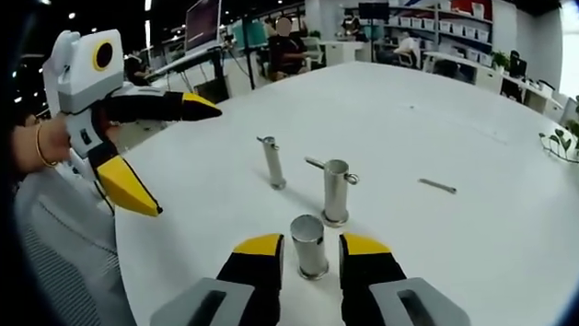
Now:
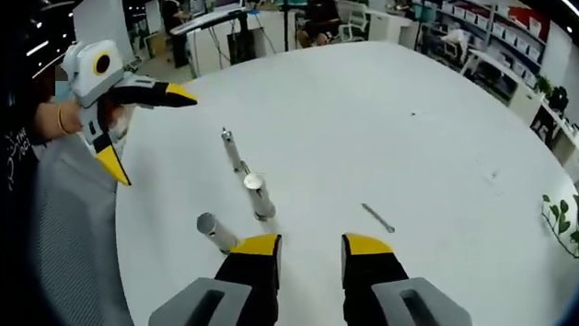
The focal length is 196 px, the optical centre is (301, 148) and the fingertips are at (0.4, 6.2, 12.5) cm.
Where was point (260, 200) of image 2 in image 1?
[335, 201]
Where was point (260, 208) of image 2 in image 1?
[334, 212]
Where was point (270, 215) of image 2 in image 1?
[344, 219]
